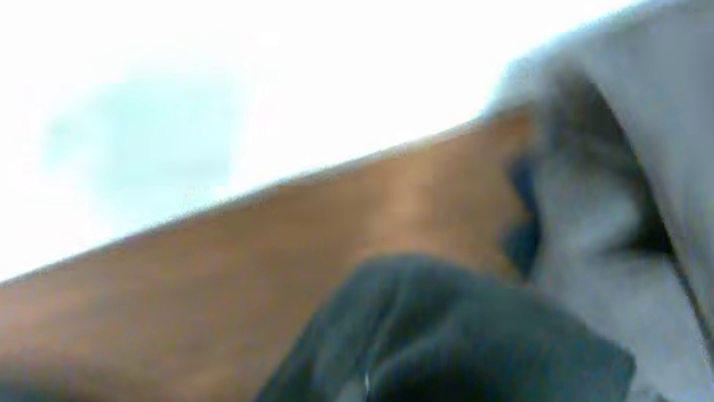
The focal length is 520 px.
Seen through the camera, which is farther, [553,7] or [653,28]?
[553,7]

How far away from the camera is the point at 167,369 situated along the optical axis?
0.265m

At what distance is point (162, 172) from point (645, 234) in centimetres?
20.4

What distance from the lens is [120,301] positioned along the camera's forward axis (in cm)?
28.9

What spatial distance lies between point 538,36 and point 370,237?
0.117m

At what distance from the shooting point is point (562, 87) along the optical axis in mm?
177

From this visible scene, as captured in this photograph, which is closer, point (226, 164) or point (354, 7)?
point (354, 7)

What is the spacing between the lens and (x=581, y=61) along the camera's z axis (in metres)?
0.165

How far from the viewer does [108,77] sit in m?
0.186

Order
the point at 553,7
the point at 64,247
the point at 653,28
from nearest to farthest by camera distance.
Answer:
1. the point at 653,28
2. the point at 553,7
3. the point at 64,247

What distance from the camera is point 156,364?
269 mm

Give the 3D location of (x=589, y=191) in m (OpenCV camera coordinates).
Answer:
(0.073, -0.003, 0.160)

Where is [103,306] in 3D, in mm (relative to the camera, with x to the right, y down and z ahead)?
(-141, 59, 292)

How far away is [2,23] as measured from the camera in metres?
0.157

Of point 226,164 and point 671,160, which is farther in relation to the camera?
point 226,164

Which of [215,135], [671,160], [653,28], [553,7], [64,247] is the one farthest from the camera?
[64,247]

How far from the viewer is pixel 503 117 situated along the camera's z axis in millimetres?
253

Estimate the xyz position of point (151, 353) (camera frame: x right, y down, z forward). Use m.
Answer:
(-0.107, 0.080, 0.272)

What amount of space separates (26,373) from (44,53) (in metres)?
0.208

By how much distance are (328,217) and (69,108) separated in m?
0.122

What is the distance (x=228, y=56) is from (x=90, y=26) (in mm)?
44

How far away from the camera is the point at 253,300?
0.263 m

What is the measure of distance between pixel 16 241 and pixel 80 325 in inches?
2.23
